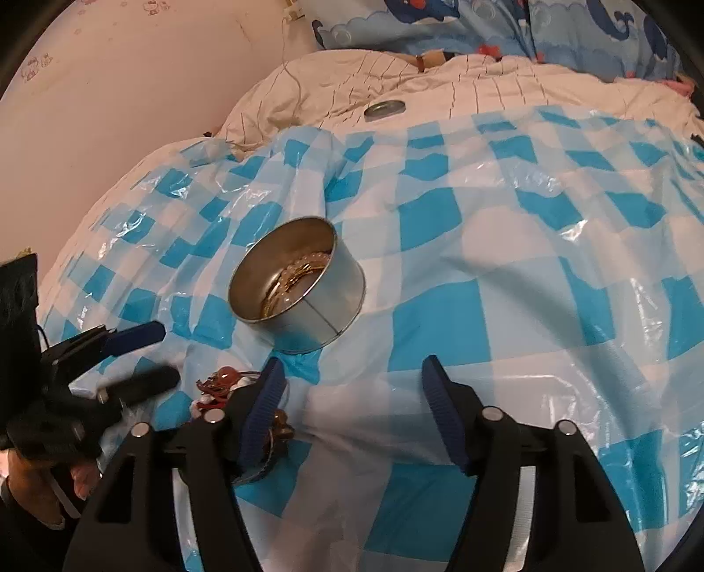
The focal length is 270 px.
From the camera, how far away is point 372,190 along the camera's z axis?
0.268 metres

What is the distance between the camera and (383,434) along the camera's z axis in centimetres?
13.0

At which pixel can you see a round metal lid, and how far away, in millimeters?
(385, 108), 518 millimeters

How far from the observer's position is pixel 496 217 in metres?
0.159

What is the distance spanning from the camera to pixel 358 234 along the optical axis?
0.245 meters

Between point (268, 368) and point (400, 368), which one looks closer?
point (268, 368)

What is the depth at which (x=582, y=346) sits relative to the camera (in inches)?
3.72

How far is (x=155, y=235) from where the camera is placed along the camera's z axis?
341 millimetres

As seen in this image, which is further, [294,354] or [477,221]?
[294,354]

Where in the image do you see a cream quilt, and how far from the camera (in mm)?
(352, 83), 652 mm

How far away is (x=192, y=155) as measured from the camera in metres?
0.426

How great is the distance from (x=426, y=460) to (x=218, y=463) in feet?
0.334

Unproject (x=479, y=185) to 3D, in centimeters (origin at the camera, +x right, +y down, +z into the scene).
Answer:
(11.0, -9.5, 20.4)

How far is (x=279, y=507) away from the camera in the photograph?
4.53 inches

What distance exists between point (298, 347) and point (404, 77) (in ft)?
2.624

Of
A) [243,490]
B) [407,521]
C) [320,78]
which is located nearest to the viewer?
[407,521]

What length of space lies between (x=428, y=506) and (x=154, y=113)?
39.82 inches

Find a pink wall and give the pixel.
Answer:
[131,88]

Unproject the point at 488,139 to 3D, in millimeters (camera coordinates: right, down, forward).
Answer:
(169, -195, 268)

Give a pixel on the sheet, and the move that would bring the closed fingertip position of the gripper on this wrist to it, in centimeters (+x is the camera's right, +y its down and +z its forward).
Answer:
[484,246], offset (7.9, -6.6, 2.2)

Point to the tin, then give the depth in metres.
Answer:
[307, 317], 0.168 metres

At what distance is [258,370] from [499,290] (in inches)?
7.12
